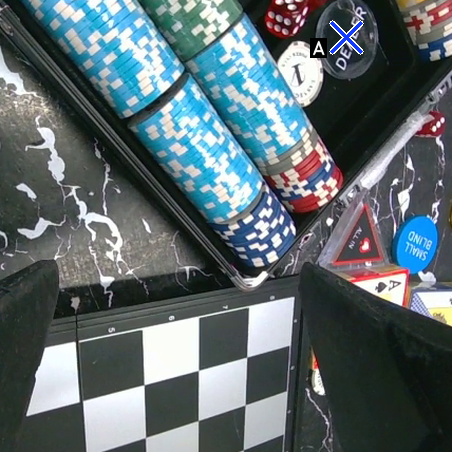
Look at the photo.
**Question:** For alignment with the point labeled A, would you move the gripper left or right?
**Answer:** right

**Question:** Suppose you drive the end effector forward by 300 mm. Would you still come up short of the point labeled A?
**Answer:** no

